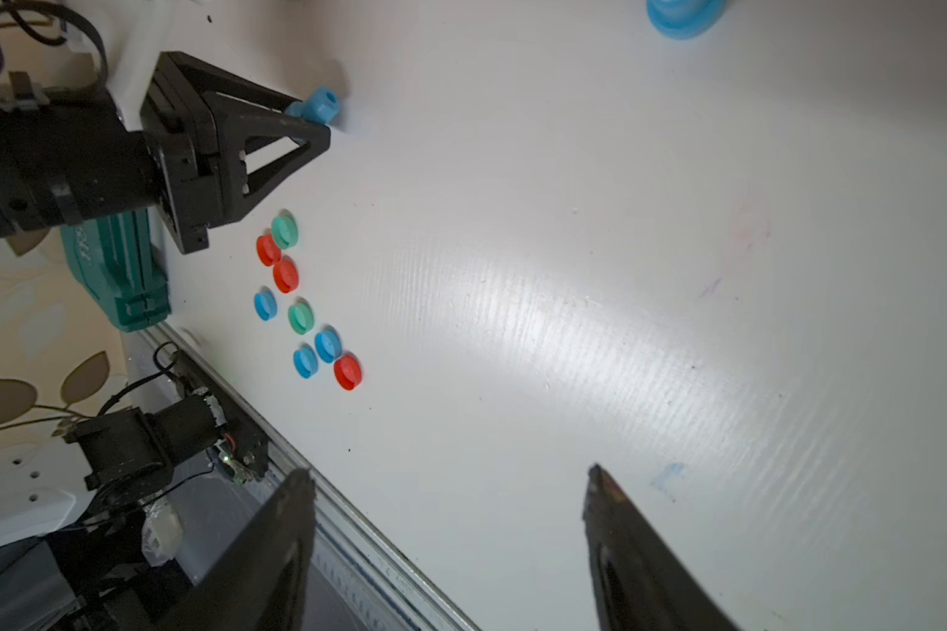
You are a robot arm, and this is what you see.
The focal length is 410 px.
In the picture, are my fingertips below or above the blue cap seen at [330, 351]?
The fingertips appear below the blue cap seen at [330, 351] in the picture.
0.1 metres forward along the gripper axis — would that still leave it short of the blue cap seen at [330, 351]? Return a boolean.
true
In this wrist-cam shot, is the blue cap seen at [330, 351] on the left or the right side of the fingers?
Left, judging by the image.
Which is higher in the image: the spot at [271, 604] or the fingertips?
The fingertips are higher in the image.
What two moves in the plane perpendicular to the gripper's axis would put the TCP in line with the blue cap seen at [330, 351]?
Shift 0.098 metres left and 0.121 metres down.
